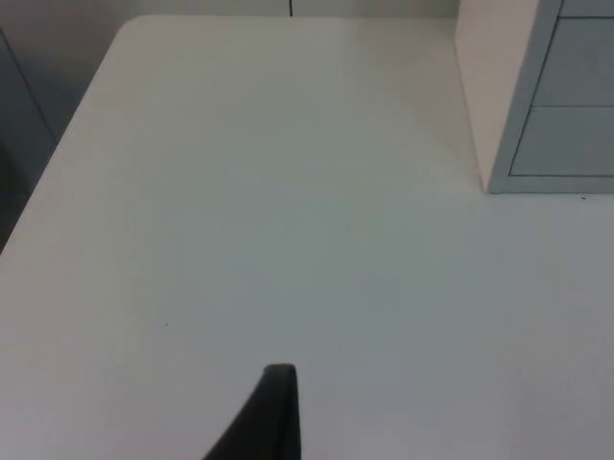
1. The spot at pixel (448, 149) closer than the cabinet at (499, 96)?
no
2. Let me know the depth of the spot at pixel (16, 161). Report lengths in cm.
105.0 centimeters
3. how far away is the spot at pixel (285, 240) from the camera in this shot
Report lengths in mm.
512 millimeters
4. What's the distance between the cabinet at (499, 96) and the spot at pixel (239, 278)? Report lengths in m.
0.266 meters
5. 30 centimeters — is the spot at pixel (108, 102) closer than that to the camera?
no
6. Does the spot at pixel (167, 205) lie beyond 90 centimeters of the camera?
no
